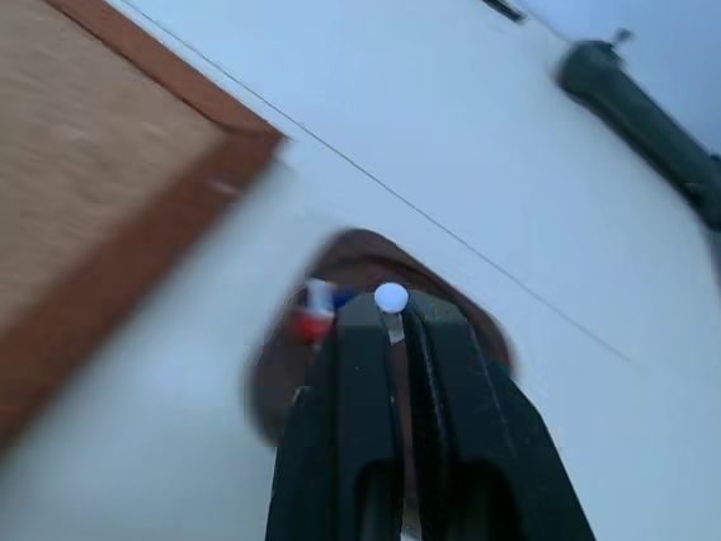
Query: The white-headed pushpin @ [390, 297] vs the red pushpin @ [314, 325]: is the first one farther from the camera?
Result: Nope.
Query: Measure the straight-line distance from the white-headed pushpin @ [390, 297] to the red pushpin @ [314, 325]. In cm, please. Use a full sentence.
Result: The real-world distance between the white-headed pushpin @ [390, 297] and the red pushpin @ [314, 325] is approximately 7.3 centimeters.
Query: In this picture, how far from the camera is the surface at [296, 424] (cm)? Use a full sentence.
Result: The surface at [296, 424] appears at a camera distance of 6.4 centimeters.
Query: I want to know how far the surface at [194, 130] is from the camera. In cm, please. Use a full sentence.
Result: The depth of the surface at [194, 130] is 17.6 centimeters.
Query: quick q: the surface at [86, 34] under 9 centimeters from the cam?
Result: Nope.
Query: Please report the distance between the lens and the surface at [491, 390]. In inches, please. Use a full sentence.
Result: The surface at [491, 390] sits 2.6 inches from the camera.
